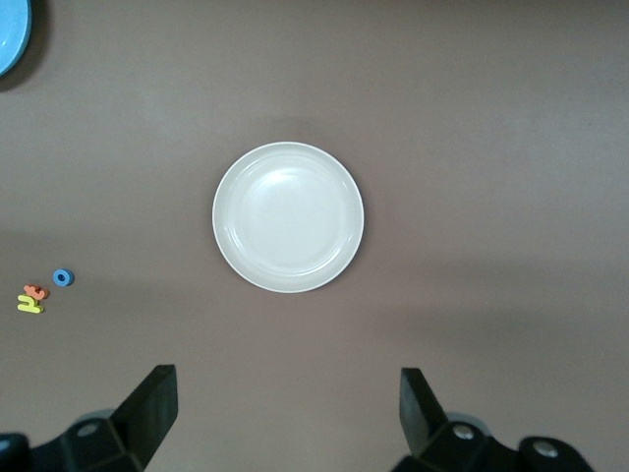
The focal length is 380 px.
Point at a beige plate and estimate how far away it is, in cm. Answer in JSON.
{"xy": [287, 217], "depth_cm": 51.7}
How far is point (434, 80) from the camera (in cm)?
48.3
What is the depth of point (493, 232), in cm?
51.0
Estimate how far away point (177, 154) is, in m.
0.52
